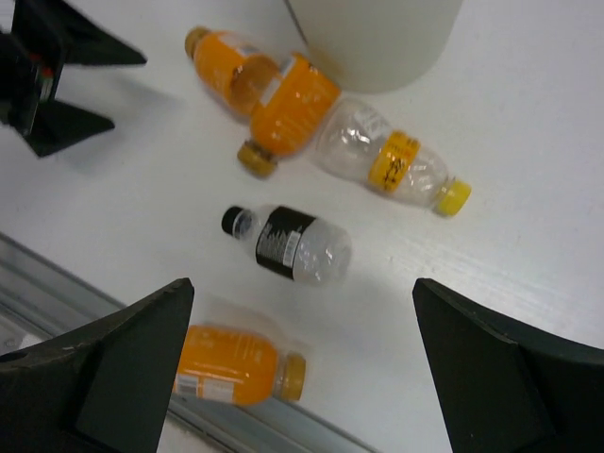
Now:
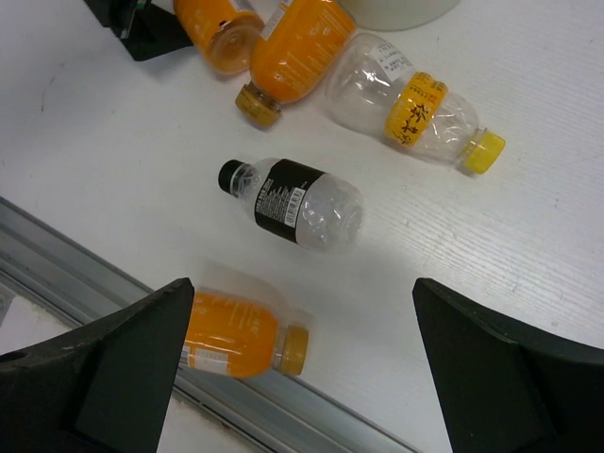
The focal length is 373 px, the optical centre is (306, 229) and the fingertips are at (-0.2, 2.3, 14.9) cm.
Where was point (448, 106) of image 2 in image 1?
[421, 159]
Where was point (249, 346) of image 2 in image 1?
[252, 375]
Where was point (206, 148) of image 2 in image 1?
[209, 195]
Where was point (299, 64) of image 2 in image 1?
[294, 125]
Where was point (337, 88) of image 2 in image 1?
[326, 143]
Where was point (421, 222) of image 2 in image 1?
[403, 258]
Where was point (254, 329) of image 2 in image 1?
[257, 359]
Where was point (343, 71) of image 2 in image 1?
[331, 129]
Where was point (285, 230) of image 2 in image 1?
[283, 270]
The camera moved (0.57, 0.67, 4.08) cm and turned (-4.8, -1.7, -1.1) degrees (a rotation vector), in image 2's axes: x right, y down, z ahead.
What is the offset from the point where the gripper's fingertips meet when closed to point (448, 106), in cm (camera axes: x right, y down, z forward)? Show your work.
Match in image 1: (421, 159)
Lens distortion: small, but there's too little parallax to triangulate reliably
Depth by eye ~ 27.8 cm
Right of the camera ~ 10.7 cm
Down from the camera ~ -9.3 cm
Offset = (right, down, depth) - fingertips = (10.7, -9.3, 27.8) - (-0.2, 2.3, 14.9) = (10.9, -11.6, 12.9) cm
Between the fingers? no
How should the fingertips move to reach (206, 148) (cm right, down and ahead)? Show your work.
Match in image 1: (209, 195)
Lens distortion: small
With the camera's turn undone = (209, 195) rotated by (4.8, 1.7, 1.1) degrees = (221, 162)
Parallax in x = 221 - 206 = 15 px
Pixels from centre = 221 - 306 = -85 px
Depth = (focal length * move right - pixels from centre * move ahead) / parallax = (373 * 0.57 - (-85) * 4.08) / 15 = (212.61 - (-346.8)) / 15 = 559.41 / 15 = 37.3 cm
Right of the camera = (x - centre x) * depth / focal length = (206 - 306) * 37.3 / 373 = -10.0 cm
Down from the camera = (y - centre y) * depth / focal length = (148 - 229) * 37.3 / 373 = -8.1 cm
Offset = (right, down, depth) - fingertips = (-10.0, -8.1, 37.3) - (-0.2, 2.3, 14.9) = (-9.8, -10.4, 22.4) cm
Between the fingers? no
